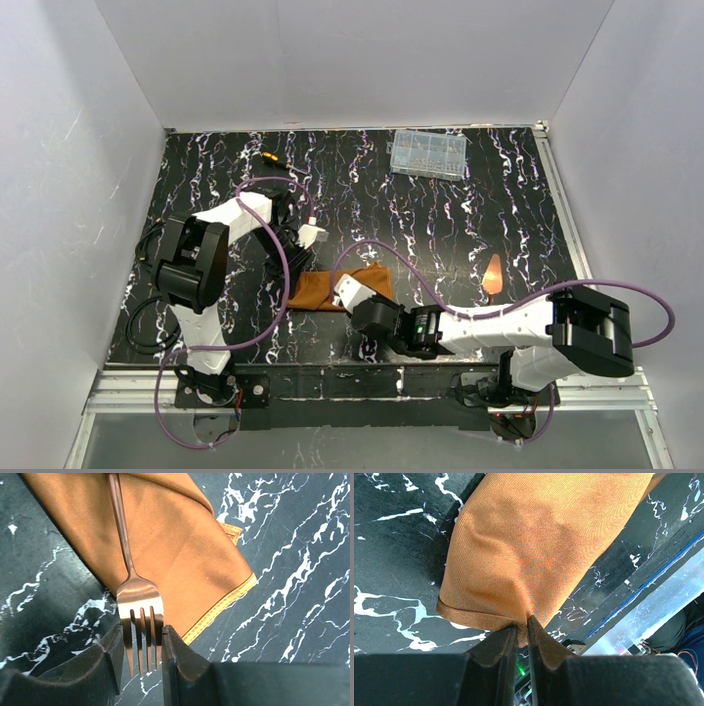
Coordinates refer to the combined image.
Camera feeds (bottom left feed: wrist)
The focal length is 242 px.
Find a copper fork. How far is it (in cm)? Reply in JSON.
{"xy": [140, 595], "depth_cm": 13.9}
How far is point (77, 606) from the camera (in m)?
0.174
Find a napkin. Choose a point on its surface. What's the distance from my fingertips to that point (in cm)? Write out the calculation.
Where the fingertips would meet: pixel (142, 629), depth ≈ 14.9 cm
Napkin: pixel (180, 548), depth ≈ 17.5 cm
Forward = object depth − fingertip depth = 17.5 − 14.9 = 2.6 cm
Right of the fingertips ≈ 2.6 cm
Down from the fingertips ≈ -5.6 cm
Straight-line distance = √(forward² + right² + down²) = √(2.6² + 2.6² + (-5.6)²) = 6.7 cm
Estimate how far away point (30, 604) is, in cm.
16.1
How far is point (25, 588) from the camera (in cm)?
15.9
